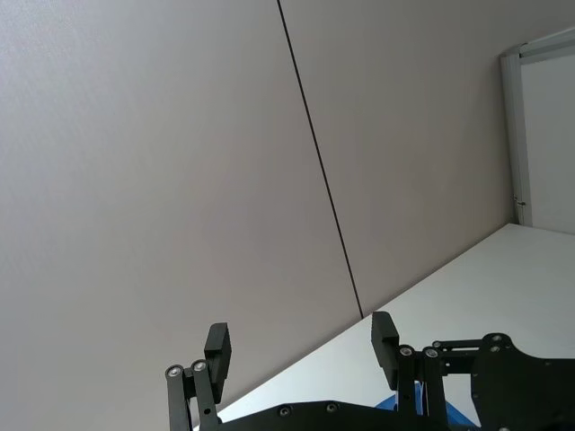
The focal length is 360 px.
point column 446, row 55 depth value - 63 centimeters
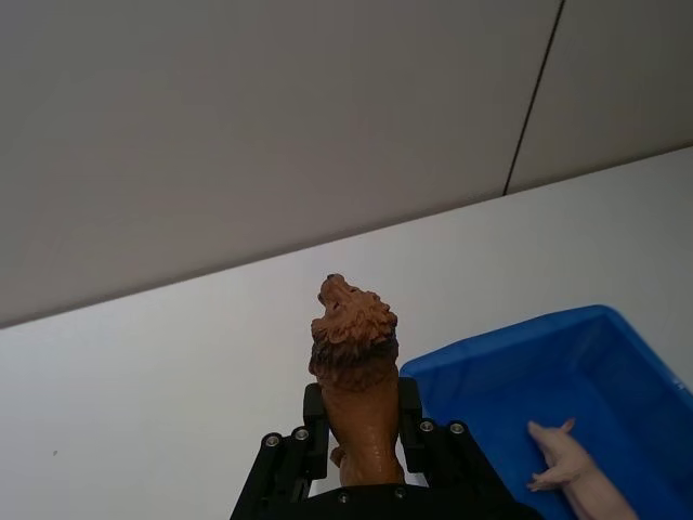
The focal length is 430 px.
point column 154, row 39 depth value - 28 centimeters
